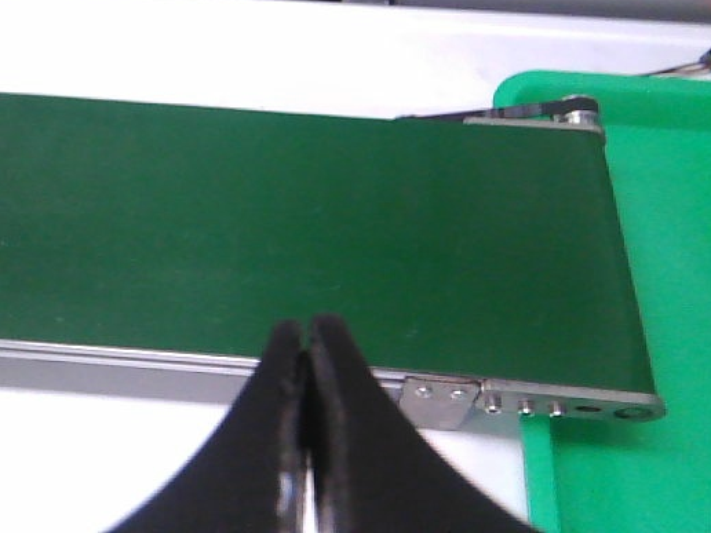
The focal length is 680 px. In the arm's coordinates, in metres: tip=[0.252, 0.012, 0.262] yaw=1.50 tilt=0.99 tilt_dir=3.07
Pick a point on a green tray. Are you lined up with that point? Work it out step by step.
Green tray: pixel (681, 313)
Where the gripper would land if lowered vertically: below the image
Gap right in the image ≈ 0.207 m
Gap up in the image ≈ 0.129 m
Image right, in the arm's axes = (cos(yaw), sin(yaw)) = (cos(1.50), sin(1.50)) = (0.071, 0.997)
Image up, in the arm's axes = (-sin(yaw), cos(yaw)) = (-0.997, 0.071)
Move = gap right × image right + gap up × image up = 0.207 × (0.071, 0.997) + 0.129 × (-0.997, 0.071) = (-0.114, 0.216) m
New position = tip + move = (0.252, 0.012) + (-0.114, 0.216) = (0.138, 0.228) m
Distance to move = √((-0.114)² + 0.216²) = 0.244 m
Lined up (within 0.02 m)? 0.244 ≥ 0.02, so no
